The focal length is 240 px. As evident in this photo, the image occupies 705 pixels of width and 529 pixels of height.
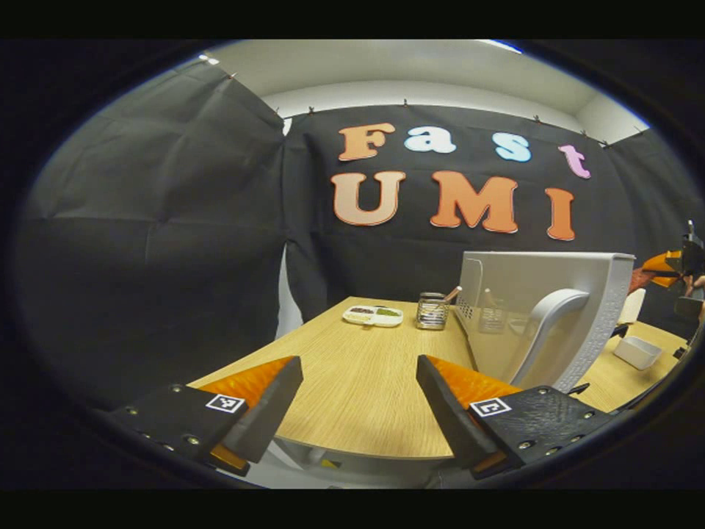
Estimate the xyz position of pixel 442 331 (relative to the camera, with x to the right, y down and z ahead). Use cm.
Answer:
(23.6, 19.9, 56.1)

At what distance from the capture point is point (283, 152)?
1.111 m

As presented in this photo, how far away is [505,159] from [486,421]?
43.02 inches

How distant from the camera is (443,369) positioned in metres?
0.123

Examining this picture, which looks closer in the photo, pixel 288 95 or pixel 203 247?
pixel 203 247

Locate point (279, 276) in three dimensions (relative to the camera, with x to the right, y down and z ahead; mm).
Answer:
(-365, 68, 1130)

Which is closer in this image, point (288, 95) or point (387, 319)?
point (387, 319)

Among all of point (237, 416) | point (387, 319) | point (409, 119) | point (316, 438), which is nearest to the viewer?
point (237, 416)

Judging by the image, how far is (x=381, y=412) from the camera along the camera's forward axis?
248mm

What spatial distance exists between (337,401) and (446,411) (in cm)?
24.3

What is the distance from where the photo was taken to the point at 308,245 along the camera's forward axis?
1126 mm

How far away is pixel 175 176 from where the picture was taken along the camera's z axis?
22.07 inches

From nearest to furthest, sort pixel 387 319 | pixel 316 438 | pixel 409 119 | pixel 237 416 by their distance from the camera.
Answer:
pixel 237 416
pixel 316 438
pixel 387 319
pixel 409 119

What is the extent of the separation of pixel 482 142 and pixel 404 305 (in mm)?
870

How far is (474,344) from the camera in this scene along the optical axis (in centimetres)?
39.4

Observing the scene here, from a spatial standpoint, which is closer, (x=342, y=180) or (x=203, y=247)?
(x=203, y=247)

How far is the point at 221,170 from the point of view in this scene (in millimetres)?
752

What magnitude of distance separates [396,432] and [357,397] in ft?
0.297

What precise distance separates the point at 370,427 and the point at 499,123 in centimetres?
128.4

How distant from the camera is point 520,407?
0.059m

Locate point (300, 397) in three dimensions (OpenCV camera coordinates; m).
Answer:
(-0.074, 0.211, 0.274)

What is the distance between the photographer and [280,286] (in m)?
1.151
